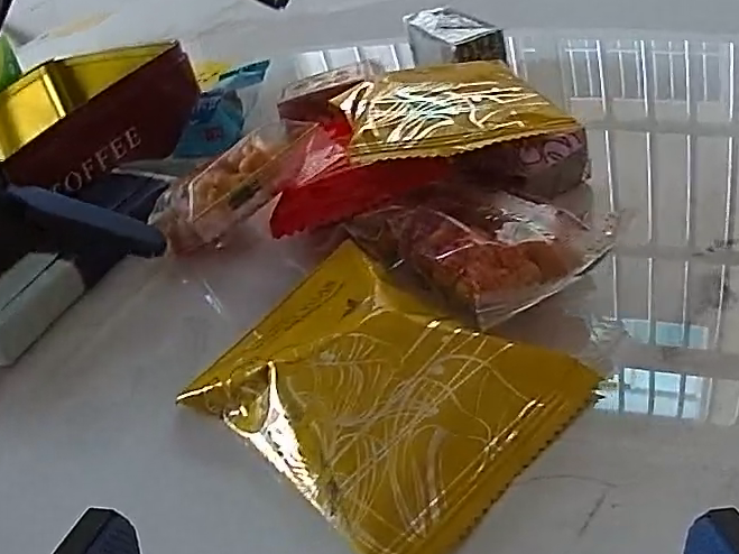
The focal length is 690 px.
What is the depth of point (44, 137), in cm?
28.8
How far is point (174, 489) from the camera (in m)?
0.177
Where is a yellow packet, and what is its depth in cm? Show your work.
Position in the image: (447, 105)
Endpoints: (351, 122), (543, 96)
Size in the image = sqrt((543 - 351)**2 + (122 - 96)**2) = 194 px
Real size ~ 6.6 cm
Distance = focal length * real size / size in the image = 690 * 6.6 / 194 = 23.5 cm
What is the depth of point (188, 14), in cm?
66.7
